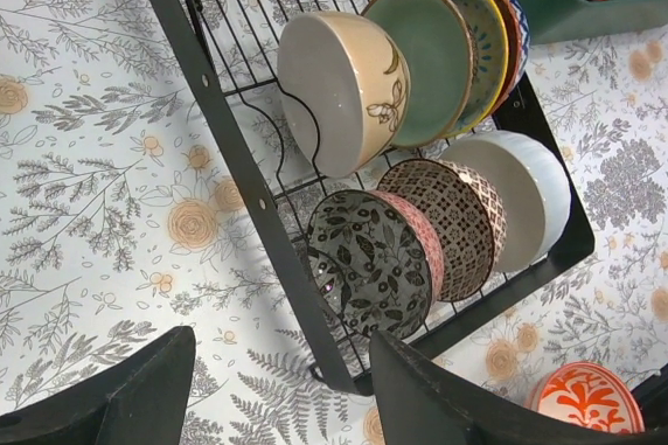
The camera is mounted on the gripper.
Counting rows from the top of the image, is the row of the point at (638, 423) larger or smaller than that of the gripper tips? larger
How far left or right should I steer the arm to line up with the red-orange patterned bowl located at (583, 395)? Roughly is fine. 27 centimeters to the right
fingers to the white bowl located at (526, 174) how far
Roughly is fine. 27 centimeters
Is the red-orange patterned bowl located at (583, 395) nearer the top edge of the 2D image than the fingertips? no
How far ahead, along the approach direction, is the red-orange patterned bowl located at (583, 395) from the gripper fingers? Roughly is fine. 10 centimeters
